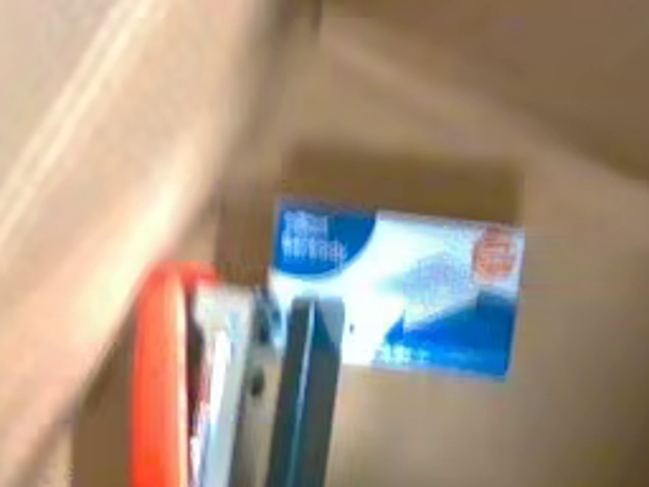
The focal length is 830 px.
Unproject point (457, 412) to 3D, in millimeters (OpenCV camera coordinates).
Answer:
(30, 39, 191)

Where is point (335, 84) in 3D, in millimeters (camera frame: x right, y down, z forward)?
(2, -37, 199)

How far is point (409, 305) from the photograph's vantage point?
0.584ft

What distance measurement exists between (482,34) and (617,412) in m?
0.092

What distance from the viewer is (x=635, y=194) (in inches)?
6.83

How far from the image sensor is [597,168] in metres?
0.175

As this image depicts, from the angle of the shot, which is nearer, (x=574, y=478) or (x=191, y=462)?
(x=191, y=462)

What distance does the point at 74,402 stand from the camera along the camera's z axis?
188 mm

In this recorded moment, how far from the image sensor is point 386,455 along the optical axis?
19.0 centimetres

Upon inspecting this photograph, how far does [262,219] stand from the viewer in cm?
19.4

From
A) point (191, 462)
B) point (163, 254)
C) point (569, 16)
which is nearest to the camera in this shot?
point (569, 16)

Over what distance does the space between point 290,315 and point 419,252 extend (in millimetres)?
31

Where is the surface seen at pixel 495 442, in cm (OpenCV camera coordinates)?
(3.8, 4.5, 19.1)

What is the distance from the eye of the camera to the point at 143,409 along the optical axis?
6.65 inches

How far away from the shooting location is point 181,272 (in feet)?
0.581

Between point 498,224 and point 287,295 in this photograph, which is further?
point 498,224

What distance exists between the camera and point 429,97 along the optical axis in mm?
196

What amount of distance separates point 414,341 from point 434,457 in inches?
1.25

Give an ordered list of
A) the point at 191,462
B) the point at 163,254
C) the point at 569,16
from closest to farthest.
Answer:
1. the point at 569,16
2. the point at 191,462
3. the point at 163,254

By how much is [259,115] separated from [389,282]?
5.1 centimetres

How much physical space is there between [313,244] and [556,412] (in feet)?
0.223

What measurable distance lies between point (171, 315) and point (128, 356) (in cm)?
2.6
